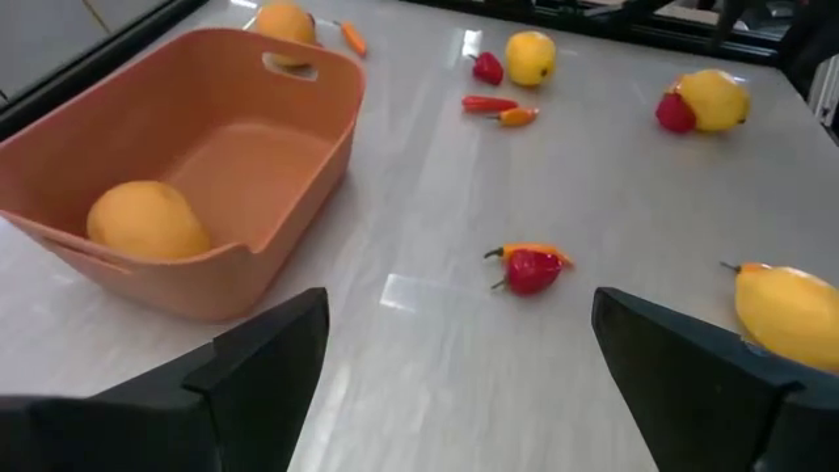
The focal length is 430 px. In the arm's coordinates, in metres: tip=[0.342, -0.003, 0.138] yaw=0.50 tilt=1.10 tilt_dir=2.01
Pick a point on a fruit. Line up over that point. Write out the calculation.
Fruit: pixel (144, 223)
Going straight down, the gripper lands at: (412, 468)
Offset right in the picture ≈ -0.151 m
Offset up in the picture ≈ 0.097 m
Picture right, in the arm's axes = (cos(yaw), sin(yaw)) = (cos(0.50), sin(0.50)) = (0.878, 0.479)
Picture up, in the arm's axes = (-sin(yaw), cos(yaw)) = (-0.479, 0.878)
Move = offset right × picture right + offset up × picture up = -0.151 × (0.878, 0.479) + 0.097 × (-0.479, 0.878) = (-0.179, 0.013) m
New position = tip + move = (0.342, -0.003) + (-0.179, 0.013) = (0.163, 0.010) m
Length of the move = √((-0.179)² + 0.013²) = 0.179 m
Lined up before the move (within 0.02 m)? 0.179 ≥ 0.02, so no
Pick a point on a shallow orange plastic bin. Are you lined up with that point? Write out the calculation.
Shallow orange plastic bin: pixel (202, 122)
Going straight down, the gripper lands at: (412, 468)
Offset right in the picture ≈ -0.177 m
Offset up in the picture ≈ 0.238 m
Picture right, in the arm's axes = (cos(yaw), sin(yaw)) = (cos(0.50), sin(0.50)) = (0.878, 0.479)
Picture up, in the arm's axes = (-sin(yaw), cos(yaw)) = (-0.479, 0.878)
Move = offset right × picture right + offset up × picture up = -0.177 × (0.878, 0.479) + 0.238 × (-0.479, 0.878) = (-0.269, 0.124) m
New position = tip + move = (0.342, -0.003) + (-0.269, 0.124) = (0.073, 0.121) m
Length of the move = √((-0.269)² + 0.124²) = 0.296 m
Lined up (within 0.02 m)? 0.296 ≥ 0.02, so no
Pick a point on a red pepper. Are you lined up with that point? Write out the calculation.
Red pepper: pixel (479, 104)
Going straight down, the gripper lands at: (412, 468)
Offset right in the picture ≈ 0.054 m
Offset up in the picture ≈ 0.312 m
Picture right, in the arm's axes = (cos(yaw), sin(yaw)) = (cos(0.50), sin(0.50)) = (0.878, 0.479)
Picture up, in the arm's axes = (-sin(yaw), cos(yaw)) = (-0.479, 0.878)
Move = offset right × picture right + offset up × picture up = 0.054 × (0.878, 0.479) + 0.312 × (-0.479, 0.878) = (-0.102, 0.300) m
New position = tip + move = (0.342, -0.003) + (-0.102, 0.300) = (0.240, 0.297) m
Length of the move = √((-0.102)² + 0.300²) = 0.317 m
Lined up (within 0.02 m)? 0.317 ≥ 0.02, so no
